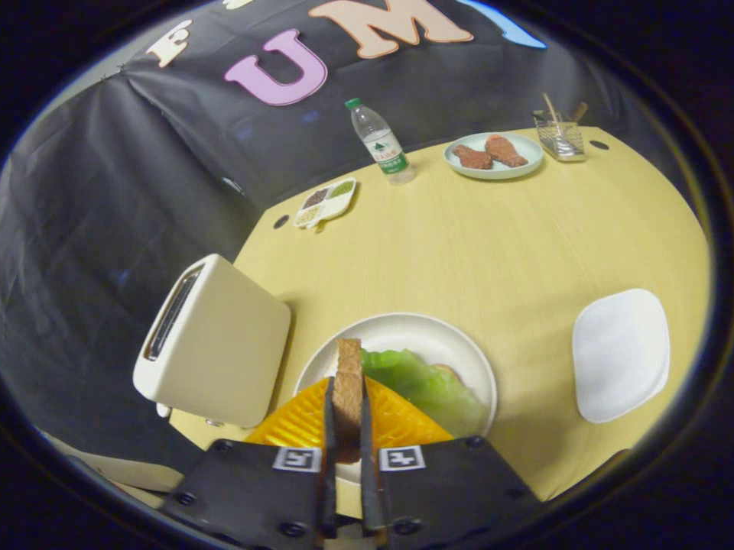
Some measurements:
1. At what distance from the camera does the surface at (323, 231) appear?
It's 49.7 cm away.
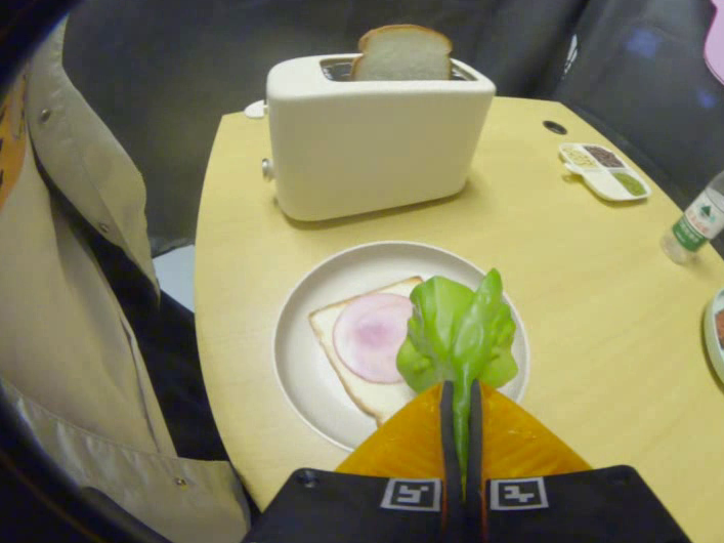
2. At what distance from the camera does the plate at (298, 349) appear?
It's 27.1 cm away.
